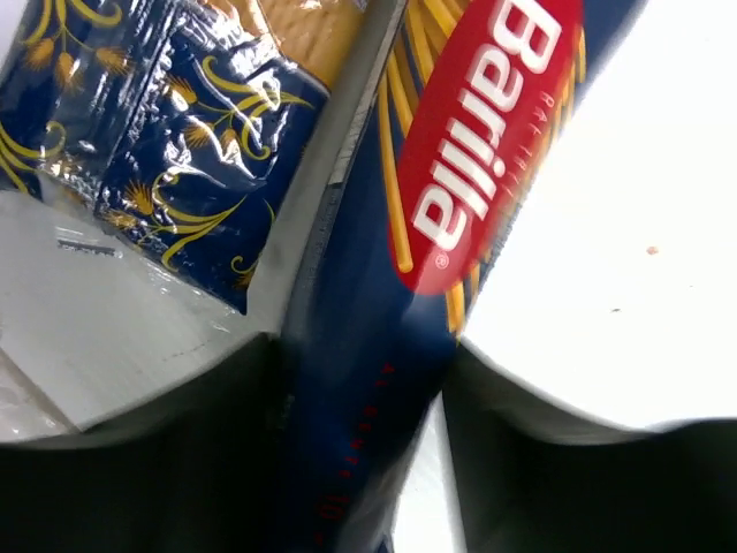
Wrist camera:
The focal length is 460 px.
How long would a straight line from the surface at <270, 401> to the surface at <276, 380> be? My estimate is 8 mm.
Quick sanity check: the surface at <625, 159> more than 120 mm out from the camera? Answer yes or no. Yes.
Distance between the surface at <175, 66> and the surface at <574, 391> please Approximately 171 mm.
In terms of distance from the camera, does the surface at <270, 401> exceed the surface at <175, 66>? Answer yes or no. Yes.
Find the distance between the surface at <574, 391> and the camera. Approximately 176 mm.
